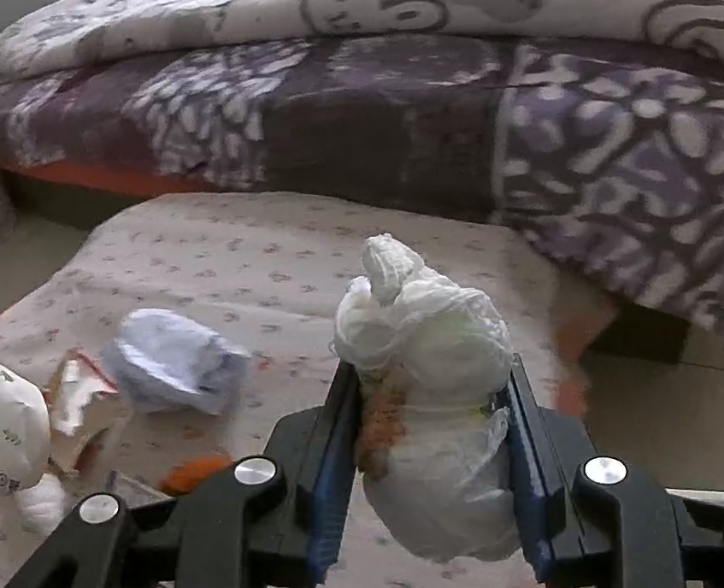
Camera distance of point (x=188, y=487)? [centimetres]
30.0 centimetres
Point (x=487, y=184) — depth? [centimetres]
45.3 centimetres
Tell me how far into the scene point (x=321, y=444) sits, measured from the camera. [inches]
3.5 inches
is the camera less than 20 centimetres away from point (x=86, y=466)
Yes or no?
no
